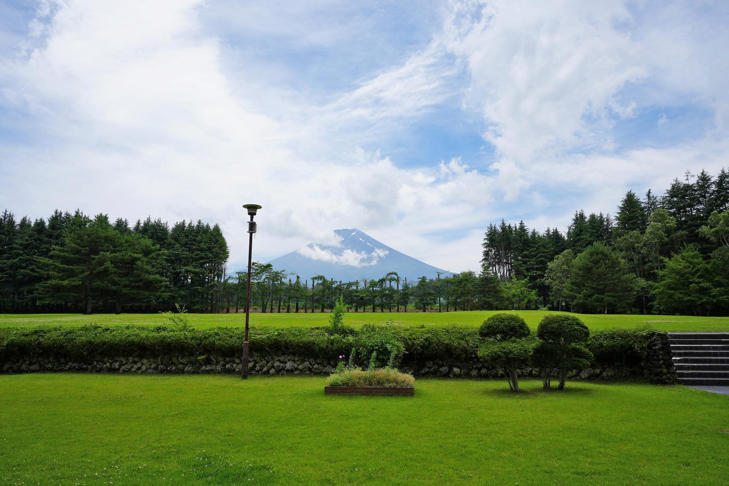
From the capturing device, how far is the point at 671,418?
6.70 meters

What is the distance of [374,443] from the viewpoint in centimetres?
561

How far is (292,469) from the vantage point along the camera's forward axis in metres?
4.64

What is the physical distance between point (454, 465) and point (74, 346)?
14.0 m

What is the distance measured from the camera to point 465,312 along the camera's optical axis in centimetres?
3231

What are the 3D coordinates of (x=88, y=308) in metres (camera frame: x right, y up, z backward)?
(-29.47, -7.00, -40.66)

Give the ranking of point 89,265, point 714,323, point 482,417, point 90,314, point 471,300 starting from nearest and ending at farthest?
1. point 482,417
2. point 714,323
3. point 90,314
4. point 89,265
5. point 471,300

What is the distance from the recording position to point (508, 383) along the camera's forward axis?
10.8 m

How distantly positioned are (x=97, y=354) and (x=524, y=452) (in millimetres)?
13993

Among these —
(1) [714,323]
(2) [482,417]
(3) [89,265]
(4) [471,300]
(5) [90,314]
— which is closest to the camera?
(2) [482,417]

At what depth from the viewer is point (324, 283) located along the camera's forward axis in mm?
50312

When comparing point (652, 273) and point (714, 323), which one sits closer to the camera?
point (714, 323)

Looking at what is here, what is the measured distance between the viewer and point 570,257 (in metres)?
49.5

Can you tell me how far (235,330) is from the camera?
1387cm

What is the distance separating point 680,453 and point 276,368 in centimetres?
1039

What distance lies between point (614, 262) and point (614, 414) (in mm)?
38944

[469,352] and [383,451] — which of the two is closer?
[383,451]

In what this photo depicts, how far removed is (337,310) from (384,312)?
34.5 metres

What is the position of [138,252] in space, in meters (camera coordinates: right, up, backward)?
(-27.62, -1.18, -46.41)

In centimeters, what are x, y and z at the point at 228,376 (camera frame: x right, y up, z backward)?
(-443, -432, -1234)

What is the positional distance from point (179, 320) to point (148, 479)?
1142 centimetres

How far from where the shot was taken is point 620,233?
170 feet
